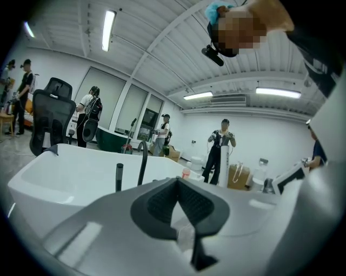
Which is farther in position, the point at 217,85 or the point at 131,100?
the point at 131,100

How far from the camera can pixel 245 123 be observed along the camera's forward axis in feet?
7.77

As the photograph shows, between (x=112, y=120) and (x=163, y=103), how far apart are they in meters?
2.30

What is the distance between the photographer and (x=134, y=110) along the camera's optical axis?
2958 mm

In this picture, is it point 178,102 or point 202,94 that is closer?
point 202,94

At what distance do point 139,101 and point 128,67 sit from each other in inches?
52.52

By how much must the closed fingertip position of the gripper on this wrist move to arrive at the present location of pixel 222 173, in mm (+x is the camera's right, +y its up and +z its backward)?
(110, -36, -63)

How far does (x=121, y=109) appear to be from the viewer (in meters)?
2.66

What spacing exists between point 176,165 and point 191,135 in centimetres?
294.5

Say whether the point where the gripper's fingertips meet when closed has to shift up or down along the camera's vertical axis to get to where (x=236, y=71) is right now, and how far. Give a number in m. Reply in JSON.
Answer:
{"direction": "up", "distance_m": 1.630}

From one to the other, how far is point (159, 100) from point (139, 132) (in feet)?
5.73

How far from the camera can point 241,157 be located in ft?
7.51

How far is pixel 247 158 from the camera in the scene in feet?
6.98

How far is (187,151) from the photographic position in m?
3.92

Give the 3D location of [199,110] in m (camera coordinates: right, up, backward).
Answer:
(1.081, 1.202, -3.432)

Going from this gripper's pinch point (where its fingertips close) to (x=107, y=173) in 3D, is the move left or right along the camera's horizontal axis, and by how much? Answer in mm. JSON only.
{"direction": "left", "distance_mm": 669}

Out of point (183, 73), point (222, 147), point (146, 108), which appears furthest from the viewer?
point (146, 108)

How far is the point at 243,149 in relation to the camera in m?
2.30

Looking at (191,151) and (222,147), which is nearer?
(222,147)

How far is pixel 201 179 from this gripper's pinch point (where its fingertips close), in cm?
84.3

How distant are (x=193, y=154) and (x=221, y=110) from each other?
220.5 centimetres

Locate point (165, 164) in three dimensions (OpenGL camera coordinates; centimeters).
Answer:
(-14.2, -43.1, -122.2)

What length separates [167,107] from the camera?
3732mm

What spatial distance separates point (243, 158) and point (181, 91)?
10.538 ft

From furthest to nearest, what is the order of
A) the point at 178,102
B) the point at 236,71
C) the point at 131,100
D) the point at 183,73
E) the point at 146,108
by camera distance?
the point at 178,102 > the point at 146,108 > the point at 131,100 > the point at 183,73 > the point at 236,71

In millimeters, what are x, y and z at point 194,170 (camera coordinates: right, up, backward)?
(701, -1160, -2689)

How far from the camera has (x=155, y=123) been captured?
366.8cm
